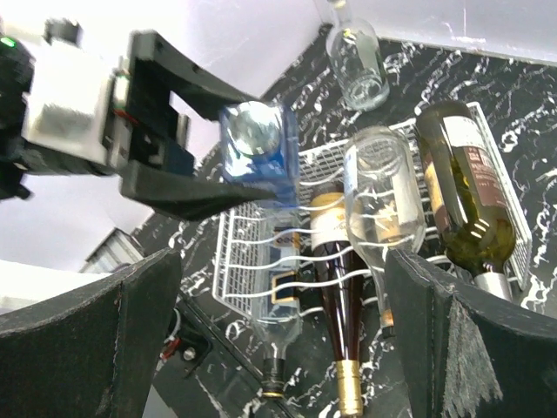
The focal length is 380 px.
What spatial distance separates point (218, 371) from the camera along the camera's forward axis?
592mm

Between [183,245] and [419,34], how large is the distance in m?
0.672

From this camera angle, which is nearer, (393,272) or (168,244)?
(393,272)

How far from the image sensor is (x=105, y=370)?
0.094 metres

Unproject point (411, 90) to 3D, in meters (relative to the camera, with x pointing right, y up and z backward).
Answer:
(0.264, 0.236, -0.733)

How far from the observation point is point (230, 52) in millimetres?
880

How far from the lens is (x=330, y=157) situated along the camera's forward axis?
0.710 m

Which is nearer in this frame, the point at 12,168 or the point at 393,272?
the point at 393,272

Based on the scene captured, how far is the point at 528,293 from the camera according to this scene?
0.456 m

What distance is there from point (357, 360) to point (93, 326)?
44.2cm

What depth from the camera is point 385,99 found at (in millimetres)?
748

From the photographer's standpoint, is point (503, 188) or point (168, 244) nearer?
point (503, 188)

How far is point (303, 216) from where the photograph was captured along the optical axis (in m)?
0.620

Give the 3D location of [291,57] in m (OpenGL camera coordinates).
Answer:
(0.036, 0.392, -0.976)

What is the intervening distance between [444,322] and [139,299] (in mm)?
85

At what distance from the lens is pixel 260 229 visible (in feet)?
1.930

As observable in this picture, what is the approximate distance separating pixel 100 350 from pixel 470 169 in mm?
392

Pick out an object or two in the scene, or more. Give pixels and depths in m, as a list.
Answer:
- dark cap (273, 376): 0.482 m
- white-and-red label (484, 171): 0.384 m
